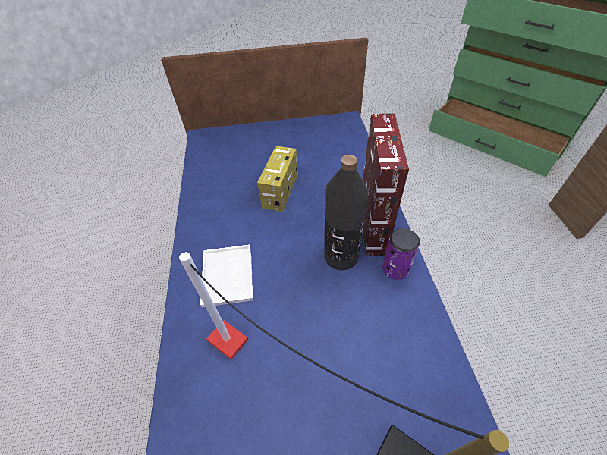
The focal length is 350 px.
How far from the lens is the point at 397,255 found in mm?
764

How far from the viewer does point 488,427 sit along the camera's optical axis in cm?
63.2

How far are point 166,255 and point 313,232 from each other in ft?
3.405

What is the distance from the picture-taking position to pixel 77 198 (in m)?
1.980

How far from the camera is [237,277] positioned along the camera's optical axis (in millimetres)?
854

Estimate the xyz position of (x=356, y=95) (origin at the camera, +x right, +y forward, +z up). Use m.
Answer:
(0.192, 1.260, 0.482)

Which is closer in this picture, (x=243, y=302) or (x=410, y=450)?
(x=410, y=450)

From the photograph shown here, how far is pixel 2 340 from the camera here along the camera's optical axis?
4.740 ft

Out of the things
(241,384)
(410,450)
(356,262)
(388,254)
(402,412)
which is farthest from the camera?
(356,262)

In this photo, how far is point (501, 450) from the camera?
0.284 m

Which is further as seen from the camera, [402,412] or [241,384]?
[241,384]

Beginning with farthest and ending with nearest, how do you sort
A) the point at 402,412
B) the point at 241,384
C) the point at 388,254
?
1. the point at 388,254
2. the point at 241,384
3. the point at 402,412

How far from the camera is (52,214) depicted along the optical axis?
1906mm

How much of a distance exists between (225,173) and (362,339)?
668mm

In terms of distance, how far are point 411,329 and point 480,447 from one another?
458mm

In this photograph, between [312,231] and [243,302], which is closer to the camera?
[243,302]

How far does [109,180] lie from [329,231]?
70.93 inches

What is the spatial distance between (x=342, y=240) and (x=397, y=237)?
0.395 feet

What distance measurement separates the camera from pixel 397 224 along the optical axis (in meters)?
0.949

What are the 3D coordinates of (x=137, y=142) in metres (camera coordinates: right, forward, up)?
(-1.105, 2.308, 0.569)

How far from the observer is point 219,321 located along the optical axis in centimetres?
67.0

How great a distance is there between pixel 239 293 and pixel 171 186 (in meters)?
1.401

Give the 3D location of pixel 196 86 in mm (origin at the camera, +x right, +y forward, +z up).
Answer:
(-358, 1156, 470)
